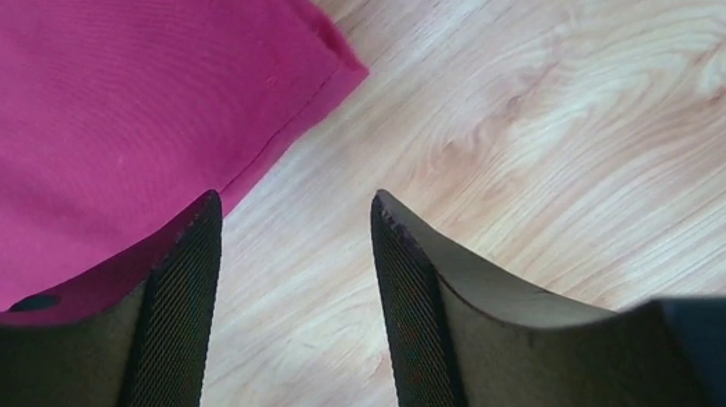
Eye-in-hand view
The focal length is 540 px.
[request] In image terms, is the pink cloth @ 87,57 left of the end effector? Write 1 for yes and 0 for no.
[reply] 1
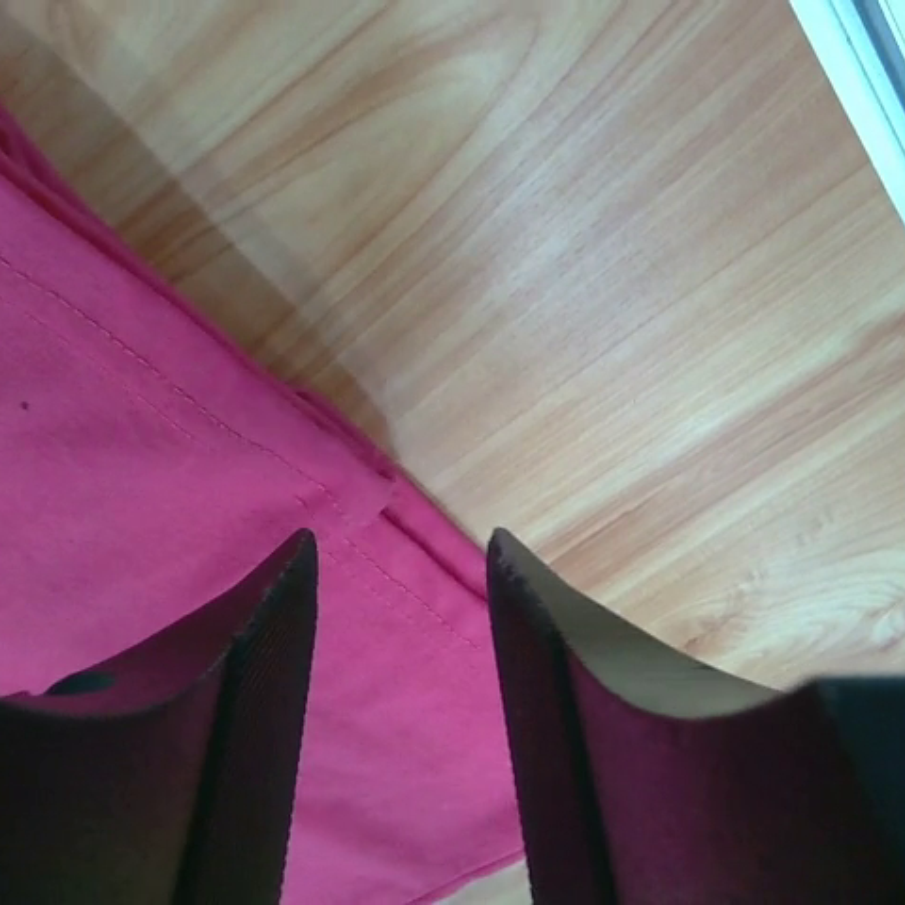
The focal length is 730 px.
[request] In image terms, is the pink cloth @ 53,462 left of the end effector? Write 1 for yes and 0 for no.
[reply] 1
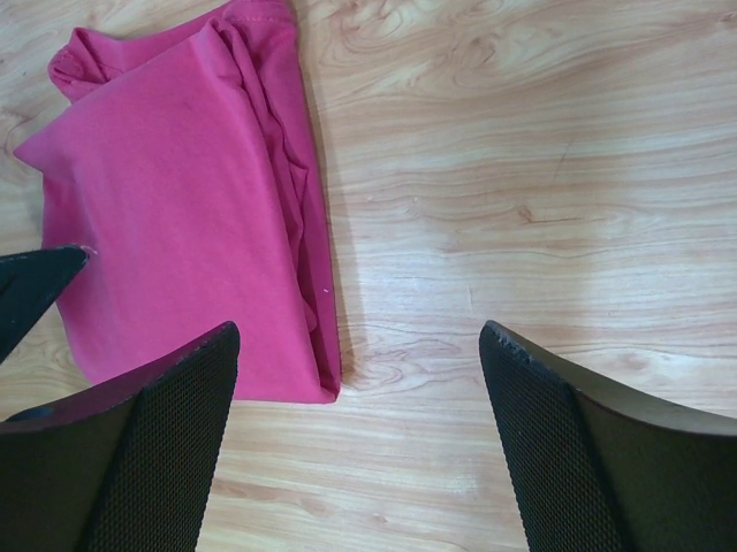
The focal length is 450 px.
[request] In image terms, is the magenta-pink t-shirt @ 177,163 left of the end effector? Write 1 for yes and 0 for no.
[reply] 1
